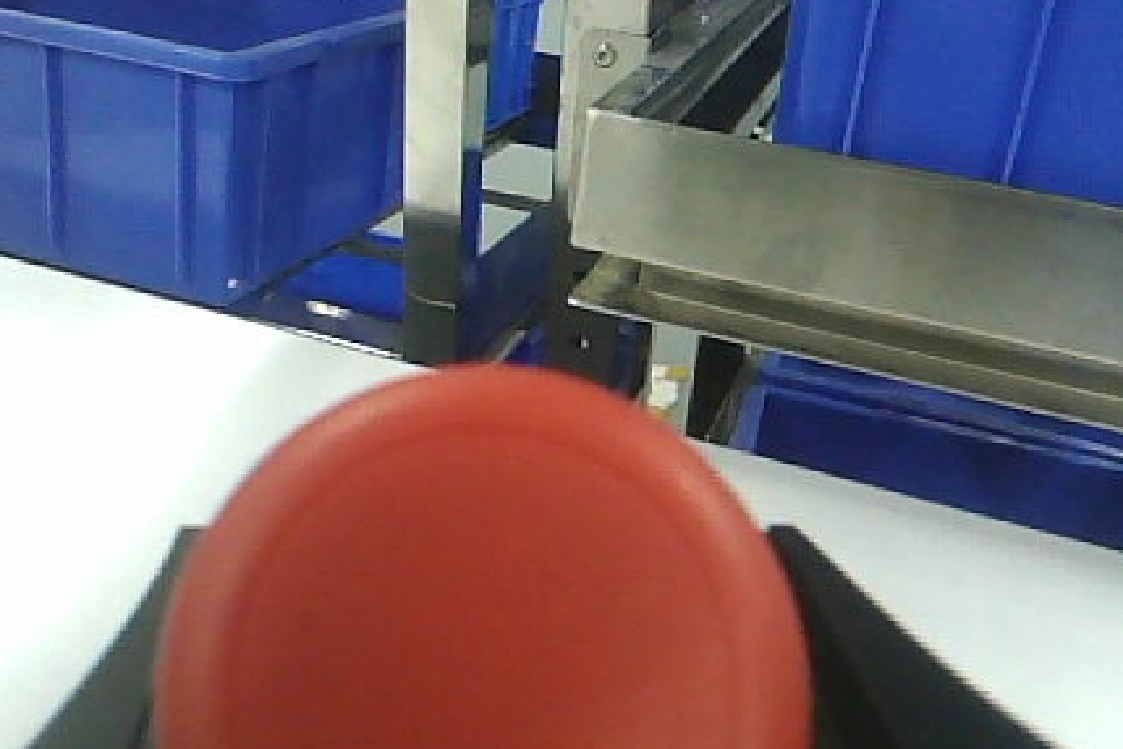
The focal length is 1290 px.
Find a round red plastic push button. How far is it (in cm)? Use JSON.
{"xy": [485, 661], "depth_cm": 8.3}
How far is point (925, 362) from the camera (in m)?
0.593
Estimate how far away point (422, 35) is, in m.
0.715
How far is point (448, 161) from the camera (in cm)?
74.9
